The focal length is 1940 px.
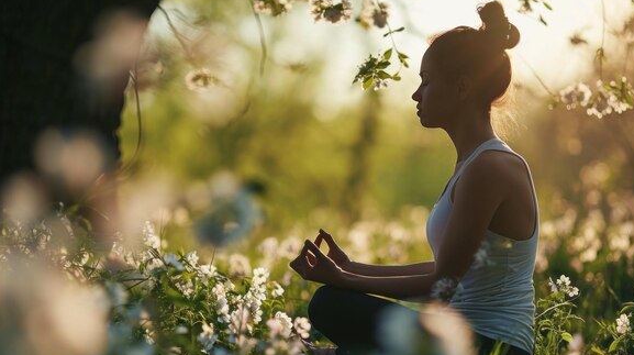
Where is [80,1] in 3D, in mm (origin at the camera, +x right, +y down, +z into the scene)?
(-1256, -934, 10333)

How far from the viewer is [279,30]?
52695 mm

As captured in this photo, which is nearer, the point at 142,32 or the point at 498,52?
the point at 498,52

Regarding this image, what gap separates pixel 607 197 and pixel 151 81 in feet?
47.1

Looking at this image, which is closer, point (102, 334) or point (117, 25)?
point (102, 334)

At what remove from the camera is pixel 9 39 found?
33.6 feet

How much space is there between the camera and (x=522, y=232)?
7.22m

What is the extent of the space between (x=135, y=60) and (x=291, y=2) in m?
1.86

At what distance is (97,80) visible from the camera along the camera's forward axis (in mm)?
10605

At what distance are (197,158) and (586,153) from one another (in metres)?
20.6

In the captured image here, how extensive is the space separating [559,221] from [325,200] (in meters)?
38.0

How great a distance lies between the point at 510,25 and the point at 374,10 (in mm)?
1783

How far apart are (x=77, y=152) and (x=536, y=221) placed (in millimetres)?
4031

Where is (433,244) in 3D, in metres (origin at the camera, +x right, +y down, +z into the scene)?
(0.45, 0.26, 7.58)

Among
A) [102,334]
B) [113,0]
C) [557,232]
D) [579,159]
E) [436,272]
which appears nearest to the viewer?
[102,334]

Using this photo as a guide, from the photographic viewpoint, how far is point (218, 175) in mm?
53082

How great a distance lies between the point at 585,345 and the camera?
10106 millimetres

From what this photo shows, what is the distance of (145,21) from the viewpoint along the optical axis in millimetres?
10693

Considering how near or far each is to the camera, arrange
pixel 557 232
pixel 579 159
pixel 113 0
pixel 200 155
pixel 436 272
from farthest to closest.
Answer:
pixel 200 155, pixel 579 159, pixel 557 232, pixel 113 0, pixel 436 272

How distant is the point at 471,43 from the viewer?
7.47 m

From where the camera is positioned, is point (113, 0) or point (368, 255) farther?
point (368, 255)

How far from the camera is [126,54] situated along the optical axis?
1086cm

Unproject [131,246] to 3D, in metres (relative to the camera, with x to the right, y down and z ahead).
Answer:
(-0.77, 0.29, 8.07)
